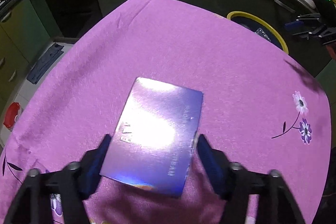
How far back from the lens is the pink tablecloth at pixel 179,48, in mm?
About 226 millimetres
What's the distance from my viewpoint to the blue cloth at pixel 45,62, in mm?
About 1234 millimetres
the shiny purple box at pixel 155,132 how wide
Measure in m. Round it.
About 0.05 metres
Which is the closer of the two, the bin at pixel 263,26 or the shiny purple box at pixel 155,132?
The shiny purple box
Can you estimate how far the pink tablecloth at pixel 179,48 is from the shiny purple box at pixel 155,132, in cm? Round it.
About 17 centimetres
